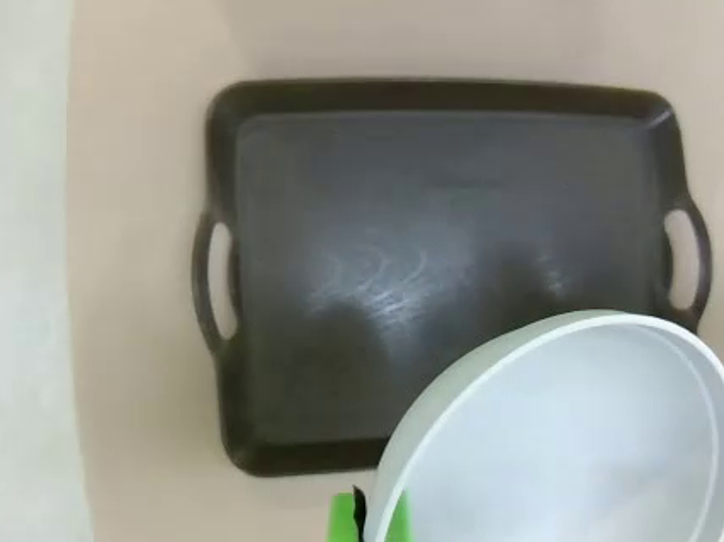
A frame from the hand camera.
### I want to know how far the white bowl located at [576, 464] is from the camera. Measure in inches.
6.9 inches from the camera.

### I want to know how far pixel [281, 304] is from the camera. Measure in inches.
18.0 inches from the camera.

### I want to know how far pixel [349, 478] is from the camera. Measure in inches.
18.4 inches from the camera.

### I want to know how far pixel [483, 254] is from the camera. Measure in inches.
19.6 inches from the camera.

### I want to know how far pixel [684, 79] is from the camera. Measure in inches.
22.6 inches from the camera.

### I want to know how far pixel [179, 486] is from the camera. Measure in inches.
17.2 inches from the camera.

